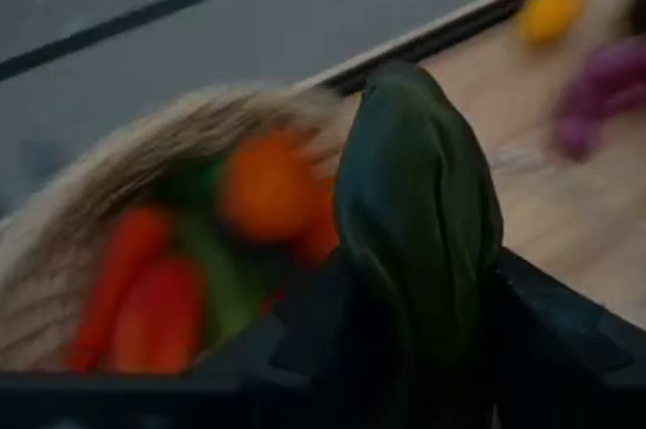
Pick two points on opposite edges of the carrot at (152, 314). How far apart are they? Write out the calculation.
Real span ≈ 5.9 cm
Edge pixels: (120, 313), (202, 317)
Apparent span = sqrt((202 - 120)^2 + (317 - 313)^2) = 82 px
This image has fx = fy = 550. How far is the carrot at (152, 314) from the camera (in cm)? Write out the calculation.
Depth = focal length * real span / apparent span = 550 * 5.9 / 82 = 39.6 cm
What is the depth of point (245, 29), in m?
1.646
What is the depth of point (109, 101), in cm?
147.6
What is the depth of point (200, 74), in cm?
155.1
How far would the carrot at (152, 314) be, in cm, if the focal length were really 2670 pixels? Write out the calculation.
Depth = focal length * real span / apparent span = 2670 * 5.9 / 82 = 192.1 cm
